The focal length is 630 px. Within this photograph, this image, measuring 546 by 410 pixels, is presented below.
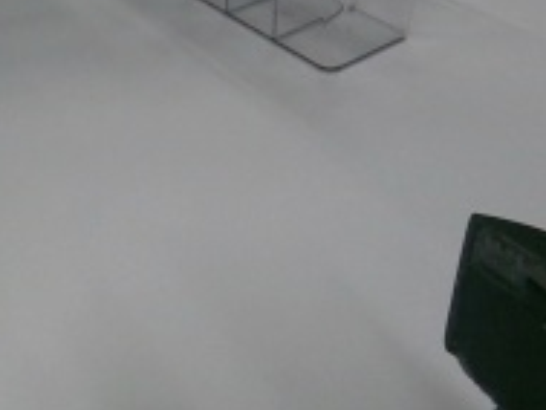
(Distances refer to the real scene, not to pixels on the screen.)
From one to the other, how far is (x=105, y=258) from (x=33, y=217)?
4.1 centimetres

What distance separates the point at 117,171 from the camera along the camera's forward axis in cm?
27.2

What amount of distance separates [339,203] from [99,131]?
0.12m

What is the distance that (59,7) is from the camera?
0.38 m

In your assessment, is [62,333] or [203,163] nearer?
[62,333]

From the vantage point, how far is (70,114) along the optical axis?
30.2 centimetres

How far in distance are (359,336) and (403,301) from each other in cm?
2.2

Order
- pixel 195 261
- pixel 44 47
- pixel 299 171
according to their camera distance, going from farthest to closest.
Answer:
pixel 44 47, pixel 299 171, pixel 195 261

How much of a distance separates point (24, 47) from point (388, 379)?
271 millimetres

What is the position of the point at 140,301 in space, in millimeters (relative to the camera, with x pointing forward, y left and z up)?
(222, 48, -35)

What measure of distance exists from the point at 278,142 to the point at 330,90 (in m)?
0.05

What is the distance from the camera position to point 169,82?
0.32m

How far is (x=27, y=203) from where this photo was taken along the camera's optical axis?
0.26m

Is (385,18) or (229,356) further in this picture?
(385,18)

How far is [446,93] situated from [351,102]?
4.5 cm

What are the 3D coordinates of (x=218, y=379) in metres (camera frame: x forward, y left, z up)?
(0.202, 0.018, -0.056)

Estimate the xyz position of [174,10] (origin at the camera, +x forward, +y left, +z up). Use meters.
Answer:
(0.380, 0.060, 0.119)

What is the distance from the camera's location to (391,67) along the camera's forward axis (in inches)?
13.18

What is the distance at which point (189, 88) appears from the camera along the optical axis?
0.32 meters

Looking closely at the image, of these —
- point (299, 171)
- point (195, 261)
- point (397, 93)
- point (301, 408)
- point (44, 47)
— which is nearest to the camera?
point (301, 408)

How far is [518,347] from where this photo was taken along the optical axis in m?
0.09

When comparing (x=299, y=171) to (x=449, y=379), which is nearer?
(x=449, y=379)

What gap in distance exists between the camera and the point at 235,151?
11.20 inches
